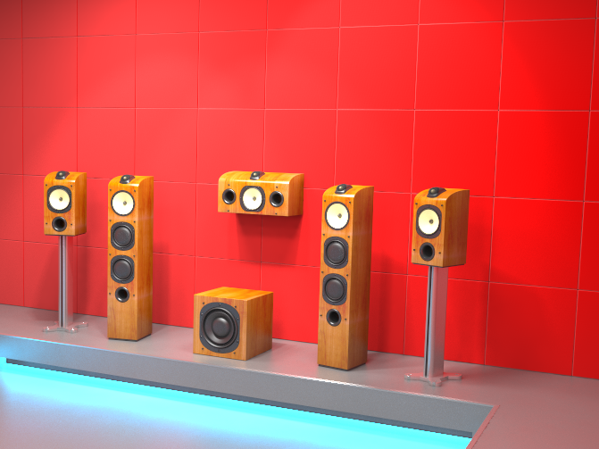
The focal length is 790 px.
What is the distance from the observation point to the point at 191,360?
4.60m

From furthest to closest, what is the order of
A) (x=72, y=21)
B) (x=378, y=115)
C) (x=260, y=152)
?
(x=72, y=21)
(x=260, y=152)
(x=378, y=115)

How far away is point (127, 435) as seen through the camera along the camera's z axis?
13.3ft

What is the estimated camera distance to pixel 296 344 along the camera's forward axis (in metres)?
5.08

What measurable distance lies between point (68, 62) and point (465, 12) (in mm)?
2868

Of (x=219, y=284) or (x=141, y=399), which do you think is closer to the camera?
(x=141, y=399)

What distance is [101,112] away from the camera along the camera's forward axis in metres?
5.67

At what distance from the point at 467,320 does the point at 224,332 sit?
1.44 metres

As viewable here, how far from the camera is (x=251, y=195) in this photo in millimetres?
4987

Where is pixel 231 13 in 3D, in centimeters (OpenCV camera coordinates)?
(-44, -137, 520)

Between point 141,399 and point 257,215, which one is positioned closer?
point 141,399

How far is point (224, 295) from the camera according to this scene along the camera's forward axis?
4.71 metres

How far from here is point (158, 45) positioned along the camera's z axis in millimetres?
5444

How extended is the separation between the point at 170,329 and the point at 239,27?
2069 millimetres

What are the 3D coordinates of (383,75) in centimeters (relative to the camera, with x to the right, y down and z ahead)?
(51, -90, 481)

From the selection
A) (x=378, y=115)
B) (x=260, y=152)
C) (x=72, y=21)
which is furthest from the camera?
(x=72, y=21)

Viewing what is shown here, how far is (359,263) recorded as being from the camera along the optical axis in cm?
446

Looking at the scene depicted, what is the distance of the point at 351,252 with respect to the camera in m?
4.38

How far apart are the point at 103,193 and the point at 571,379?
339 cm

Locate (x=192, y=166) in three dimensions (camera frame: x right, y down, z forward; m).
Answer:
(-0.72, -0.39, 5.39)

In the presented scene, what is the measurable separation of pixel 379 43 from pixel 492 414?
2.32m

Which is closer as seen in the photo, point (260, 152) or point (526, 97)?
point (526, 97)

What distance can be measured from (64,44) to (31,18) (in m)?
0.36
